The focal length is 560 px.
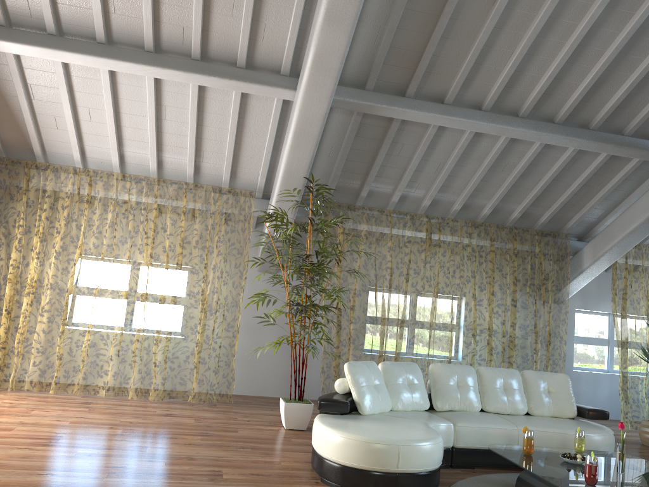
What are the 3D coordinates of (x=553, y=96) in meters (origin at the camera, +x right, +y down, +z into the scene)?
(2.38, -1.52, 5.84)

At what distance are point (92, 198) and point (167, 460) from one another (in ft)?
38.9

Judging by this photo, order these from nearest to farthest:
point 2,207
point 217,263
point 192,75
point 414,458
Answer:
point 414,458
point 192,75
point 217,263
point 2,207

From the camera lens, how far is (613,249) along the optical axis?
724 cm

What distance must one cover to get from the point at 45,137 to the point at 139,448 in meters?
3.81

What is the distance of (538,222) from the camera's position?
769 centimetres

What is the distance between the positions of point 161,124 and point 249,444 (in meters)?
3.50

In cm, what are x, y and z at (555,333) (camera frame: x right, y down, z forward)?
(524, 203, 1275)

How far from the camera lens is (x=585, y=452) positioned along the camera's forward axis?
4.21 m

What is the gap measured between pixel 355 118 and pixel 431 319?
616 inches

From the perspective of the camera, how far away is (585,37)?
5237mm

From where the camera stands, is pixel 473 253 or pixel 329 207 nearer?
pixel 329 207

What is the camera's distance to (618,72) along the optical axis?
18.3ft

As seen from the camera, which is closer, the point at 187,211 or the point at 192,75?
the point at 192,75

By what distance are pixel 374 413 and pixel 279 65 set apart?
335 cm

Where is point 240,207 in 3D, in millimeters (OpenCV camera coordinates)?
(-2014, -874, 13478)

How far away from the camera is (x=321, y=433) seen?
393cm

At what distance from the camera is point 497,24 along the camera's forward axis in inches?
201

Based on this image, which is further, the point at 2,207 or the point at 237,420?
the point at 2,207

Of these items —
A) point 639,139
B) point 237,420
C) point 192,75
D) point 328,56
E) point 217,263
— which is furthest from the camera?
point 217,263

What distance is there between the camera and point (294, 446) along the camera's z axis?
15.8ft

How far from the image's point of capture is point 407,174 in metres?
6.77

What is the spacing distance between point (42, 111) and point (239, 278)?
7668 millimetres
